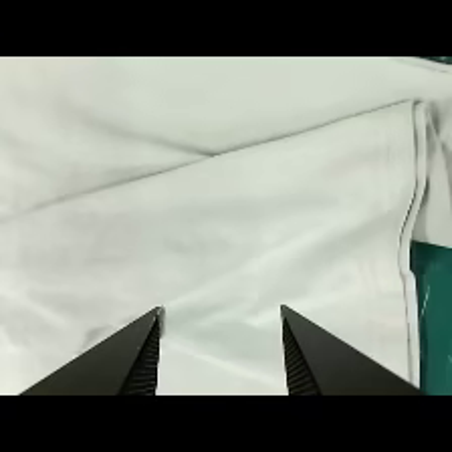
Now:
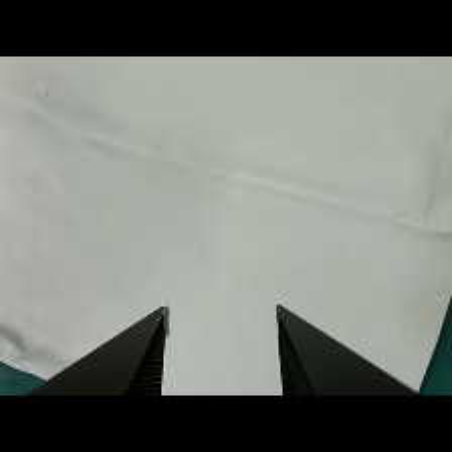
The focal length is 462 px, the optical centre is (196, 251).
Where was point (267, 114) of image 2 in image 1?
[178, 214]
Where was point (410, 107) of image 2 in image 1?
[298, 187]
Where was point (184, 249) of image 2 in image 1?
hidden
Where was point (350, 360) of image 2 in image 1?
on the gripper
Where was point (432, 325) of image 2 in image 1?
hidden
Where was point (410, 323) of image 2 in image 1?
hidden
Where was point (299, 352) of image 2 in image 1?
on the gripper
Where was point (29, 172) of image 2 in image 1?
out of view
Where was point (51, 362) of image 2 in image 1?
out of view
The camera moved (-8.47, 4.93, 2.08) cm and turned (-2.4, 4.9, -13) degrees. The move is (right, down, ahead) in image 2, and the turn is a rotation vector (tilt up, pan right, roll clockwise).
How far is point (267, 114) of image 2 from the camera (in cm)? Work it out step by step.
In image 1: (178, 214)
Lens distortion: small
Corrected for the turn = (178, 214) rotated by (2.4, -4.9, 13) degrees = (149, 187)
Shift in x = 149 - 267 = -118 px
Pixels from centre = 149 - 196 = -47 px
Depth = (focal length × move right - pixels from centre × move ahead) / shift = (462 × (-8.47) - (-47) × 2.08) / (-118) = (-3913.14 - (-97.76)) / (-118) = -3815.38 / (-118) = 32.3 cm
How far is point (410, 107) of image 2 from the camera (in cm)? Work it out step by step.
In image 1: (298, 187)
Lens distortion: small
Corrected for the turn = (298, 187) rotated by (2.4, -4.9, 13) degrees = (272, 188)
Shift in x = 272 - 410 = -138 px
Pixels from centre = 272 - 196 = 76 px
Depth = (focal length × move right - pixels from centre × move ahead) / shift = (462 × (-8.47) - 76 × 2.08) / (-138) = (-3913.14 - 158.08) / (-138) = -4071.22 / (-138) = 29.5 cm
